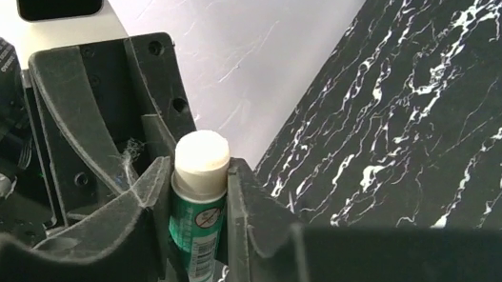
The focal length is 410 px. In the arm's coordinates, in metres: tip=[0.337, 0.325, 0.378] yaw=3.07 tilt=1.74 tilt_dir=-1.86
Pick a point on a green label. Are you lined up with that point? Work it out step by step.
Green label: at (196, 218)
Where the gripper would land if lowered vertically: below the image
Error right in the image ≈ 0.002 m
Error up in the image ≈ -0.027 m, ignoring height (the point only appears above the landing spot because of the viewpoint)
Image right, in the arm's axes = (cos(yaw), sin(yaw)) = (cos(3.07), sin(3.07)) = (-0.997, 0.072)
Image up, in the arm's axes = (-sin(yaw), cos(yaw)) = (-0.072, -0.997)
Move = error right * image right + error up * image up = 0.002 * (-0.997, 0.072) + (-0.027) * (-0.072, -0.997) = (0.000, 0.027) m
Goal = tip + move = (0.337, 0.325) + (0.000, 0.027) = (0.337, 0.352) m
Length of the move = sqrt(0.000^2 + 0.027^2) = 0.027 m
Lined up (within 0.02 m)? 0.027 >= 0.02, so no
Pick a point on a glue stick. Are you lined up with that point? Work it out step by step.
Glue stick: at (202, 147)
Where the gripper would land if lowered vertically: below the image
Error right in the image ≈ 0.018 m
Error up in the image ≈ -0.016 m, ignoring height (the point only appears above the landing spot because of the viewpoint)
Image right, in the arm's axes = (cos(yaw), sin(yaw)) = (cos(3.07), sin(3.07)) = (-0.997, 0.072)
Image up, in the arm's axes = (-sin(yaw), cos(yaw)) = (-0.072, -0.997)
Move = error right * image right + error up * image up = 0.018 * (-0.997, 0.072) + (-0.016) * (-0.072, -0.997) = (-0.017, 0.017) m
Goal = tip + move = (0.337, 0.325) + (-0.017, 0.017) = (0.320, 0.342) m
Length of the move = sqrt((-0.017)^2 + 0.017^2) = 0.024 m
Lined up (within 0.02 m)? 0.024 >= 0.02, so no
